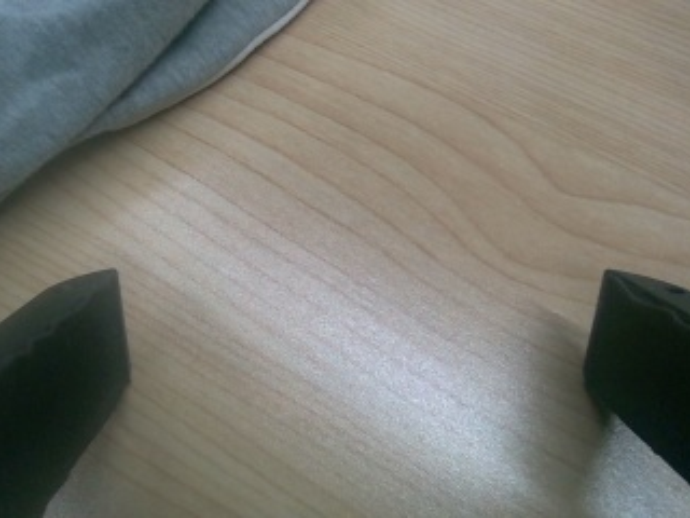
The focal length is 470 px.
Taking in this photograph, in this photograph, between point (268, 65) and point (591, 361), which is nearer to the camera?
point (591, 361)

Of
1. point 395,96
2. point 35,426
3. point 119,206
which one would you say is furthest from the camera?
point 395,96

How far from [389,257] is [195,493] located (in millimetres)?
63

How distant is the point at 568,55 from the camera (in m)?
0.14

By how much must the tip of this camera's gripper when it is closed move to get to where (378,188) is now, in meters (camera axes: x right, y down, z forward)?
(0.007, -0.024, 0.005)

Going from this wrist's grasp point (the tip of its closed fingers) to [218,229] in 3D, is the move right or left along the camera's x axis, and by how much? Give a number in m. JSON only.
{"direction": "left", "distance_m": 0.031}

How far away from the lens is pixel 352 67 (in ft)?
0.44

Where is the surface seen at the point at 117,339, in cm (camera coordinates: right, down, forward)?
(-3.9, 1.4, 7.8)

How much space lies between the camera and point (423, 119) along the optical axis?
0.419 ft

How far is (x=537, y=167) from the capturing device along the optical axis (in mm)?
123

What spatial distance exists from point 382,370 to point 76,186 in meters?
0.09

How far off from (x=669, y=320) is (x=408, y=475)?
0.05 metres

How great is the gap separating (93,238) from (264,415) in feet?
0.19

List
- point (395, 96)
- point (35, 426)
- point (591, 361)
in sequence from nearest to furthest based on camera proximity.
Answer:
point (35, 426) → point (591, 361) → point (395, 96)

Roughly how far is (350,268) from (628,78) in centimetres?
10.1

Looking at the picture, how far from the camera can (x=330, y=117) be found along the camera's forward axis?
0.13 meters

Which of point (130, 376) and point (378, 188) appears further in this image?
point (378, 188)

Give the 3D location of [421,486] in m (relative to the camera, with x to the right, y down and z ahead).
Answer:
(0.014, 0.043, 0.089)

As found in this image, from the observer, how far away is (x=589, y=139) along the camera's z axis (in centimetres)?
12.8

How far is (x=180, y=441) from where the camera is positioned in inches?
3.50

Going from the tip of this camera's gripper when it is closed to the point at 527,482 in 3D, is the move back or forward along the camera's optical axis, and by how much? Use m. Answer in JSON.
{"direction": "back", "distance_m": 0.023}

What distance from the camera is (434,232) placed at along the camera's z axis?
0.11 metres

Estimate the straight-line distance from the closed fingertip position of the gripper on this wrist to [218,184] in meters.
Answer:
0.04

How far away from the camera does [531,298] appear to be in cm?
10.7

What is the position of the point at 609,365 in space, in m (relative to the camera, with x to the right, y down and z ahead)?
(0.044, 0.018, 0.081)

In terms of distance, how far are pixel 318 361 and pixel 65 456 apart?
0.158 feet

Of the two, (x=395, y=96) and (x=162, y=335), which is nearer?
(x=162, y=335)
